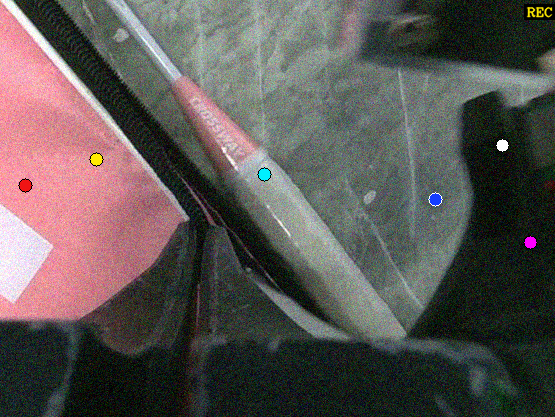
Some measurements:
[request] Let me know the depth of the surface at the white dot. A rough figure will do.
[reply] 0.12m
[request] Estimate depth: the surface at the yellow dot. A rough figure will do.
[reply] 0.19m
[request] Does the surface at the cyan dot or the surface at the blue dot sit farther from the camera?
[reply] the surface at the blue dot
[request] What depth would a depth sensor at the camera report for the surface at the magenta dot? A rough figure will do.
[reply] 0.10m
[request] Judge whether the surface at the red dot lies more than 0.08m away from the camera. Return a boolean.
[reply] true
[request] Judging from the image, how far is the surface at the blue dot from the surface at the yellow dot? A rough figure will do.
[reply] 0.18m
